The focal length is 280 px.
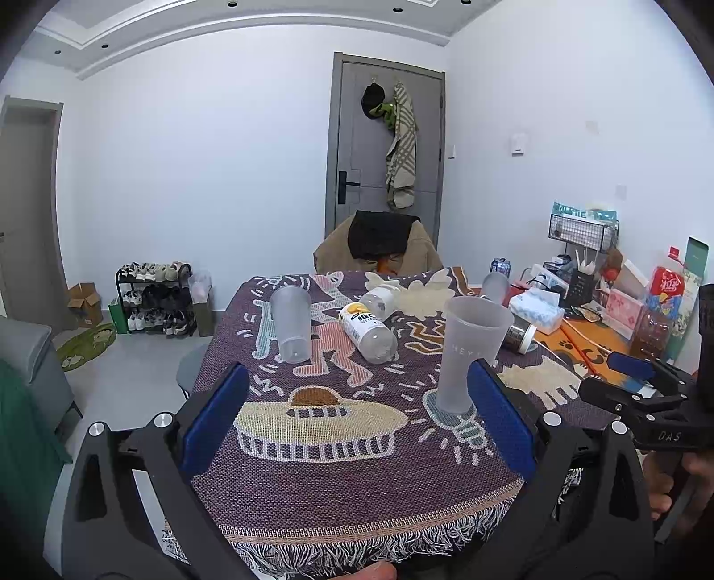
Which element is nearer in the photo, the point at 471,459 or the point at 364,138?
the point at 471,459

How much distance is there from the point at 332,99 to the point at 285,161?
0.574 meters

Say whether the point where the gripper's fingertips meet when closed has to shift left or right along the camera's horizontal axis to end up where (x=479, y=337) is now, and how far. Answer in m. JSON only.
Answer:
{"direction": "right", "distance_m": 0.135}

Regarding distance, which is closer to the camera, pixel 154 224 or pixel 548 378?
pixel 548 378

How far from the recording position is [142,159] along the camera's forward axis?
1.438 metres

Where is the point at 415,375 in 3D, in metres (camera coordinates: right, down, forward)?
(0.097, 0.148, 0.430)

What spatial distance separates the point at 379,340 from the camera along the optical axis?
44.4 cm

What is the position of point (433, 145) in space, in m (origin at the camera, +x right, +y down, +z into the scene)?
(0.602, -1.099, 1.898)

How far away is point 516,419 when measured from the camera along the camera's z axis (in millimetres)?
70

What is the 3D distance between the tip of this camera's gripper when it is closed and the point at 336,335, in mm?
413

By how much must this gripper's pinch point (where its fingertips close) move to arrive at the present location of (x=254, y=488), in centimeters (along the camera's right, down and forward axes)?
(-10.8, 18.0, 8.6)

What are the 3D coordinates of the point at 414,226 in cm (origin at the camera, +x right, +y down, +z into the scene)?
(26.5, -27.1, 122.7)

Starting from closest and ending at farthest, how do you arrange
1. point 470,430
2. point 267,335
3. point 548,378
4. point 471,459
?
point 471,459 → point 470,430 → point 548,378 → point 267,335

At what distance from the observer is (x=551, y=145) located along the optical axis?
0.928 m

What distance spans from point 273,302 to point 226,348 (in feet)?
0.449

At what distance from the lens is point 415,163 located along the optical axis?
1921mm

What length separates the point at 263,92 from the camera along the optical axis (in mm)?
1518

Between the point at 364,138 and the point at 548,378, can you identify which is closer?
the point at 548,378

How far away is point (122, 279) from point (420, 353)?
214.8 centimetres

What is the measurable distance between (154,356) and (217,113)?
178.2cm

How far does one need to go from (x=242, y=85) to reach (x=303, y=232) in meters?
1.242

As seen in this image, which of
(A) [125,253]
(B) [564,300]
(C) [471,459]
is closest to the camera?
(C) [471,459]

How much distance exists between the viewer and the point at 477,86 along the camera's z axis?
4.464 ft

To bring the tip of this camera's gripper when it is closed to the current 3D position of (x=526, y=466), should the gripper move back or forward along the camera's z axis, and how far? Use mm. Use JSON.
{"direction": "back", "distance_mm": 73}

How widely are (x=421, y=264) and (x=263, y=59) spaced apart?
6.067 feet

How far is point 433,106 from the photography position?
1781 millimetres

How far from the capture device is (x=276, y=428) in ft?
0.993
